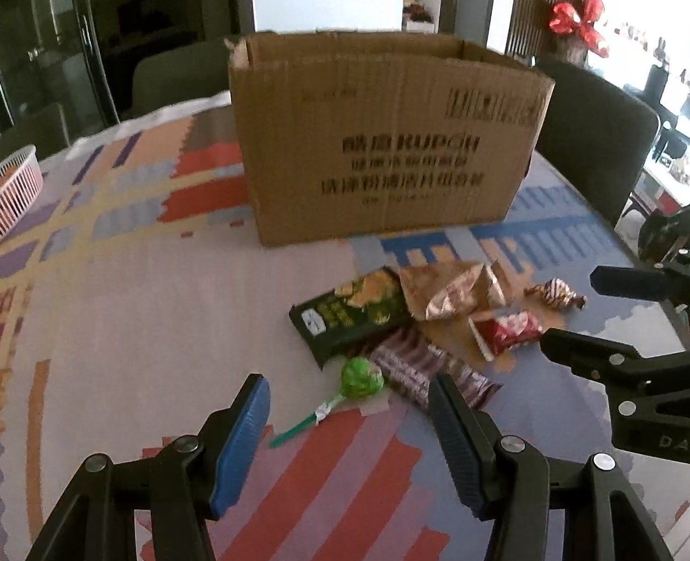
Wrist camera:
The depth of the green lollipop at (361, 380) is 17.9 cm.
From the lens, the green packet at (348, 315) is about 21.4 cm away.
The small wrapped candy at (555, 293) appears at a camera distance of 22.6 cm.
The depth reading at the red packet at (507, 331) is 20.3 cm.
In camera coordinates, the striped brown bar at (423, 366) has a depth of 19.8 cm.
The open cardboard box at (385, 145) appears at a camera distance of 21.4 cm.
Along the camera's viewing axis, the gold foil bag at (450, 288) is 20.3 cm out.
